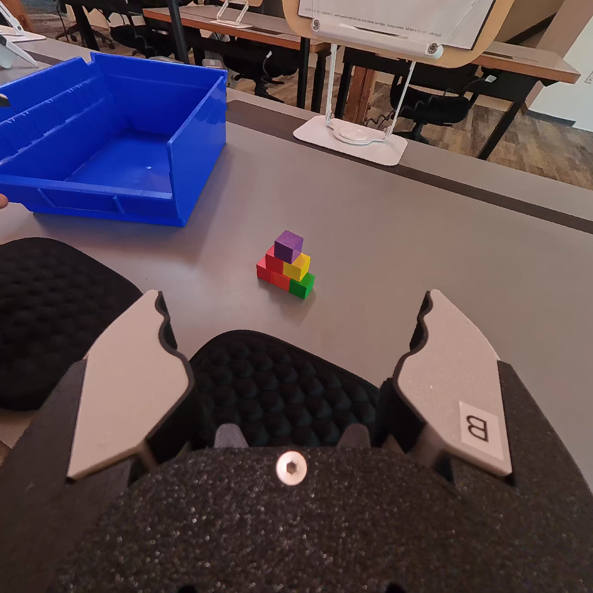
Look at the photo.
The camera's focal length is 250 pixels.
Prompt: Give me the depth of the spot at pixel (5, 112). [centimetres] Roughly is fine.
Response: approx. 28 centimetres

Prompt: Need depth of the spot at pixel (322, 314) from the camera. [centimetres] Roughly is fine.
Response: approx. 26 centimetres

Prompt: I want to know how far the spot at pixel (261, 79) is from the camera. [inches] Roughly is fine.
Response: approx. 65 inches

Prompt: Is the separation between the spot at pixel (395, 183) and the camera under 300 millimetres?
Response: no

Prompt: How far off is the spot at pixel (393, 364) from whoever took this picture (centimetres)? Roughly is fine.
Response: approx. 23 centimetres

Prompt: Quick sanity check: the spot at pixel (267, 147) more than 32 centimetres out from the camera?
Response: yes

